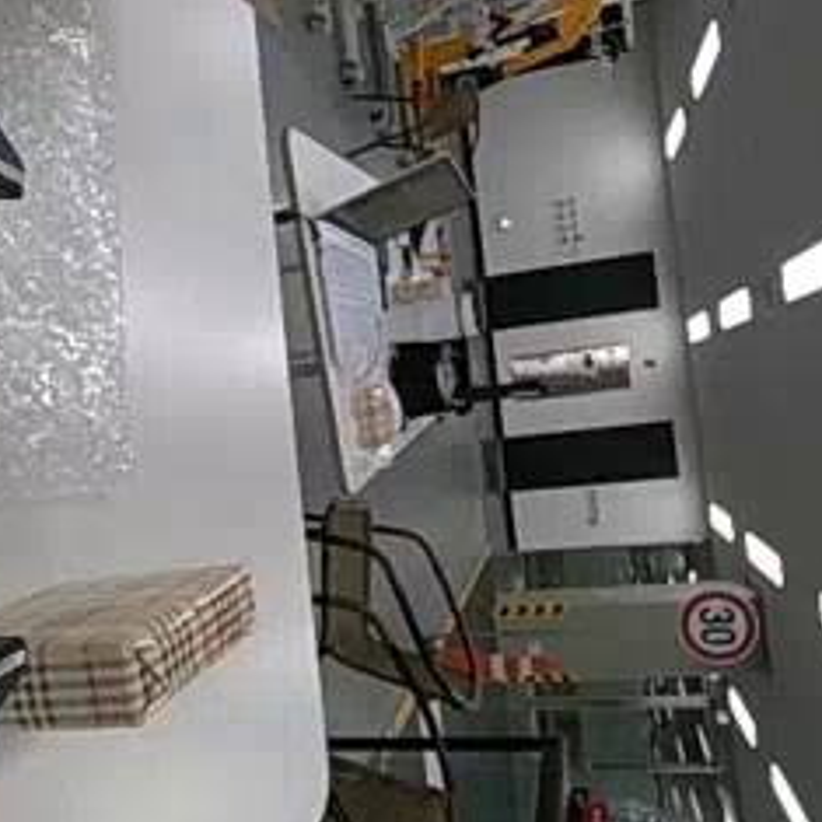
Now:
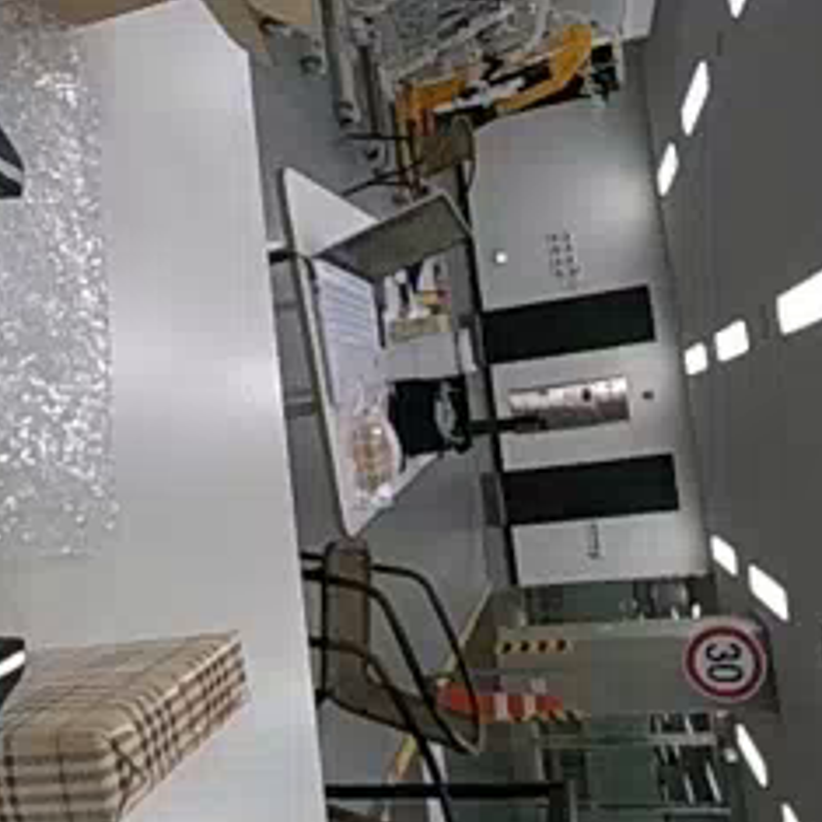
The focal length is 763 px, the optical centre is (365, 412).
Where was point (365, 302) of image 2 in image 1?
[368, 264]
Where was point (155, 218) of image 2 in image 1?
[165, 174]
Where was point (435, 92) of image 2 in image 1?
[441, 52]
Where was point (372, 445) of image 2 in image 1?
[374, 406]
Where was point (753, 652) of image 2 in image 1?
[747, 616]
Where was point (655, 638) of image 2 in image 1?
[651, 603]
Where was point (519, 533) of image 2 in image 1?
[518, 499]
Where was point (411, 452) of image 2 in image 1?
[411, 414]
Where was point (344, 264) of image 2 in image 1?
[347, 225]
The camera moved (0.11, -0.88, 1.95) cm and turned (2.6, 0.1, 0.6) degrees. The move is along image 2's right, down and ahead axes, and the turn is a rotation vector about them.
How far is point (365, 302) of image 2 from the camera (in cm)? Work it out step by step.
In image 1: (368, 264)
Lens distortion: small
Without the rotation = (368, 264) rotated by (-2.6, -0.1, -0.6) degrees = (365, 300)
Disparity in y = 300 - 302 = -2 px, too small to triangulate
Estimated depth ≈ 152.3 cm
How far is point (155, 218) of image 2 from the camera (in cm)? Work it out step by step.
In image 1: (165, 174)
Lens distortion: small
Without the rotation = (165, 174) rotated by (-2.6, -0.1, -0.6) degrees = (164, 213)
Disparity in x = 164 - 155 = 9 px, too small to triangulate
Estimated depth ≈ 53.6 cm
